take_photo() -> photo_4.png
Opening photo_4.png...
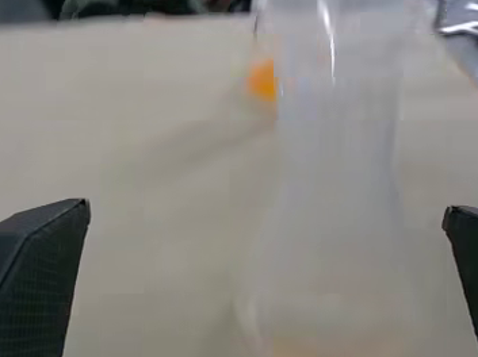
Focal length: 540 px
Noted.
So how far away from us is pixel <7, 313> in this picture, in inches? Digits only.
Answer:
2.6
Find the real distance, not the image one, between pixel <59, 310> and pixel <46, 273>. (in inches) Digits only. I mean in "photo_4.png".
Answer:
0.3
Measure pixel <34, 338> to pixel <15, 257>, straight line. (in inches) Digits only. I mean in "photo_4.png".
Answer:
0.5
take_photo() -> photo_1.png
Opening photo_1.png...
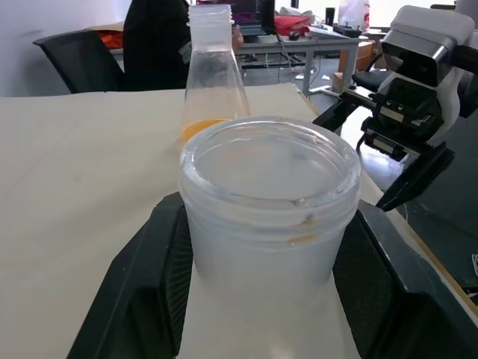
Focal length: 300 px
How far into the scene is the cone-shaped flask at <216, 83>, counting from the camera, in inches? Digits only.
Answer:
12.3
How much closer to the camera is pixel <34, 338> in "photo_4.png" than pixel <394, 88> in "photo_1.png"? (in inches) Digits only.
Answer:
5.5
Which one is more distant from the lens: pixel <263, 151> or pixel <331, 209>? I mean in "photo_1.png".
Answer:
pixel <263, 151>
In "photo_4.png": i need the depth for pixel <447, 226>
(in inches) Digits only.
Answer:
4.2
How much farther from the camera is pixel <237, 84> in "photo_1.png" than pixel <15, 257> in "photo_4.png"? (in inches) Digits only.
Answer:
10.0
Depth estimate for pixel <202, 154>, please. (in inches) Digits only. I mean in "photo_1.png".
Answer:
3.3
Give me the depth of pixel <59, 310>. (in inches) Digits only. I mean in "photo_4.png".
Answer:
3.3
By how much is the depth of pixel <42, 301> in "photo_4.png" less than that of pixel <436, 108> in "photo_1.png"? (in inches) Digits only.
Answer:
5.0
